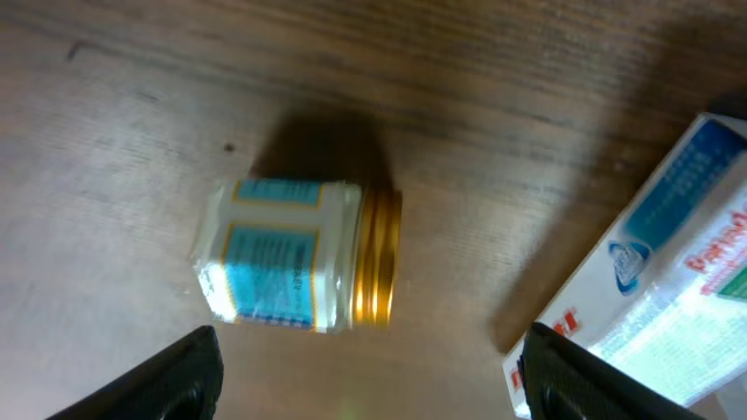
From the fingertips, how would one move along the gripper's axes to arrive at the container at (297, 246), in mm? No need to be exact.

left: 17mm / up: 25mm / forward: 6mm

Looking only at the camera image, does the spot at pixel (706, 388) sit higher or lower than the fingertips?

lower

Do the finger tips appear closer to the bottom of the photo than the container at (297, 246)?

yes

